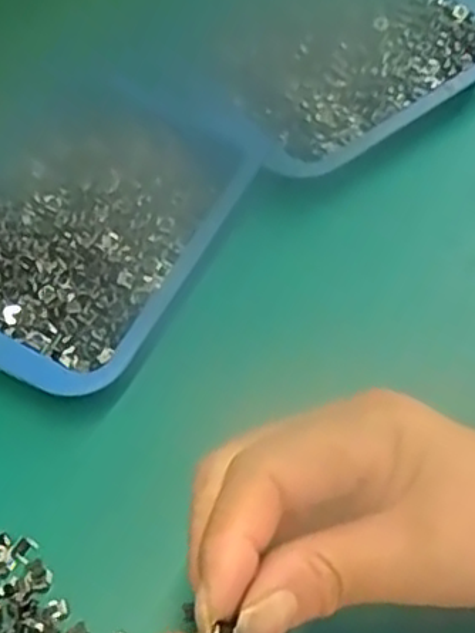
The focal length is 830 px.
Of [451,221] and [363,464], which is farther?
[451,221]

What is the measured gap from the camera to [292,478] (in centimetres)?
21.9

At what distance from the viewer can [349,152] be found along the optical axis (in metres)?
0.392

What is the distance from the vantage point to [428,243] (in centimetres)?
38.6

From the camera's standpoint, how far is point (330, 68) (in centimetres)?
40.3

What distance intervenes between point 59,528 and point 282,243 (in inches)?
6.26

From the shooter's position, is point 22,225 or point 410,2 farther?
point 410,2

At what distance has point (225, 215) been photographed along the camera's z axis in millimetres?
370

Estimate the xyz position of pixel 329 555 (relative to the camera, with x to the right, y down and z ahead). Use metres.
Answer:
(0.024, 0.063, 0.217)

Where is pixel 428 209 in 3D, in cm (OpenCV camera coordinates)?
(8.9, -5.0, 39.5)

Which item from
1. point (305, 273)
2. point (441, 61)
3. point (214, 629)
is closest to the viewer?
point (214, 629)

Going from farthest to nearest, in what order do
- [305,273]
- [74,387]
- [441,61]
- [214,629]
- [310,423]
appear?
[441,61] > [305,273] > [74,387] > [310,423] > [214,629]

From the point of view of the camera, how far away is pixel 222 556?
0.209 meters

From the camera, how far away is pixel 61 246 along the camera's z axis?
35.0cm

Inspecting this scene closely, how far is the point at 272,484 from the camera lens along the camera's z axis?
21.7 cm

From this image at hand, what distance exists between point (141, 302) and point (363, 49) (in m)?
0.169

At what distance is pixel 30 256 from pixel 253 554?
0.610 ft

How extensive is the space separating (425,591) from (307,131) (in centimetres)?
23.3

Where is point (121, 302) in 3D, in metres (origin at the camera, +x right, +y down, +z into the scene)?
(-0.049, -0.006, 0.346)

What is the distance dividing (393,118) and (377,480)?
0.224 m

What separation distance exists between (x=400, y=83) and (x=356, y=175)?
50 millimetres

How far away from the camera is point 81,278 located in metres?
0.345
